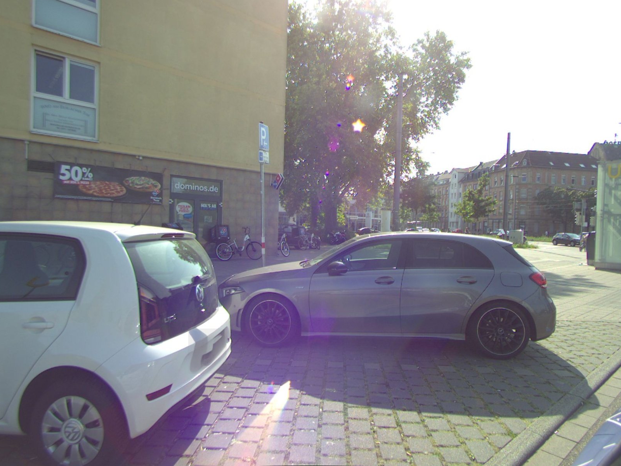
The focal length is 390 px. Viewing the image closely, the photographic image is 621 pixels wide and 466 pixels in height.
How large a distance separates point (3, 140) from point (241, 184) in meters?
7.10

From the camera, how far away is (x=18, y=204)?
10.2 metres

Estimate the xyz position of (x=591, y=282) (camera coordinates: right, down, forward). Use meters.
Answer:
(8.08, 1.37, 11.12)

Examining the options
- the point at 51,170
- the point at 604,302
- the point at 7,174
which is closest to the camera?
the point at 604,302

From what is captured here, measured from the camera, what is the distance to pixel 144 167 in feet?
40.2

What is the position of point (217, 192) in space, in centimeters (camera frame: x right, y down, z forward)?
(-337, -142, 1398)

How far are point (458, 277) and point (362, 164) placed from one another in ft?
75.3

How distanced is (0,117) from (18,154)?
0.93 m

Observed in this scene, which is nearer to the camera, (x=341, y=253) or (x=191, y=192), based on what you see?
(x=341, y=253)

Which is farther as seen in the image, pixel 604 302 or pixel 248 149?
pixel 248 149

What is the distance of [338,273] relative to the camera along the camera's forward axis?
4693 mm

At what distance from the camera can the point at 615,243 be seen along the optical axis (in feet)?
49.6

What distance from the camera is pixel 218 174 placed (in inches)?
549

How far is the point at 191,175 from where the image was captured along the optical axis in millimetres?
13312

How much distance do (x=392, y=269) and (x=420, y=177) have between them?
2195 cm

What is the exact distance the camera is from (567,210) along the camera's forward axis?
256 ft

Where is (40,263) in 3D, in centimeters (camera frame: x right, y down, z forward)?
(-180, 20, 257)

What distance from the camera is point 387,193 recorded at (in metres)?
40.6

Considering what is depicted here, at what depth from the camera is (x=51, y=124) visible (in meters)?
10.7

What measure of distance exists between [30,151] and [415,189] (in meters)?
20.7

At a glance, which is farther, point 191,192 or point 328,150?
point 328,150

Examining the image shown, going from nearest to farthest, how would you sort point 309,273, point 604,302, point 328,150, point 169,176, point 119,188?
point 309,273
point 604,302
point 119,188
point 169,176
point 328,150

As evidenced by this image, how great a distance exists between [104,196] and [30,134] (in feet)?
7.70
